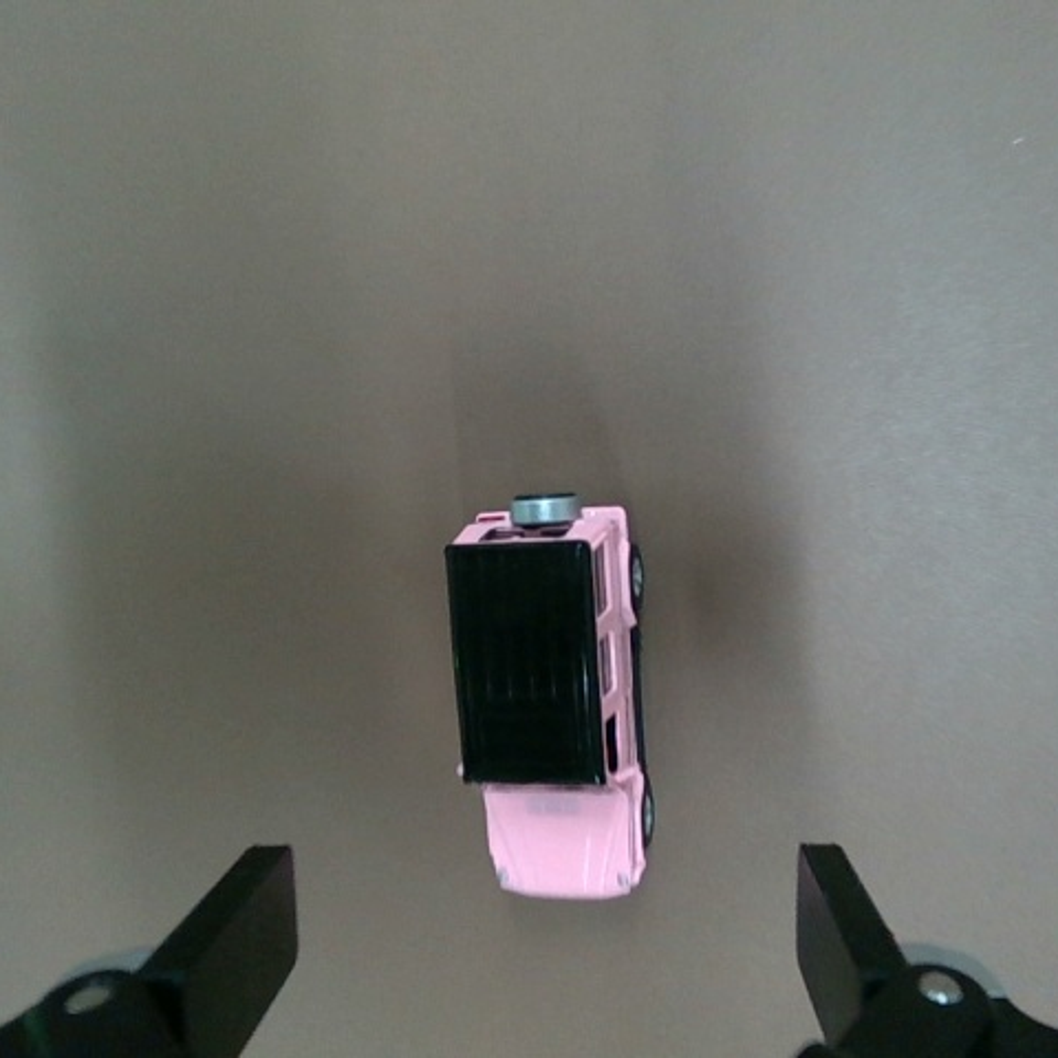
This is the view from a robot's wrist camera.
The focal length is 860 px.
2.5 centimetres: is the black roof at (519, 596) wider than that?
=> yes
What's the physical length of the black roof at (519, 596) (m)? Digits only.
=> 0.068
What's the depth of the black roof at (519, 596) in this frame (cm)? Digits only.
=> 23.6
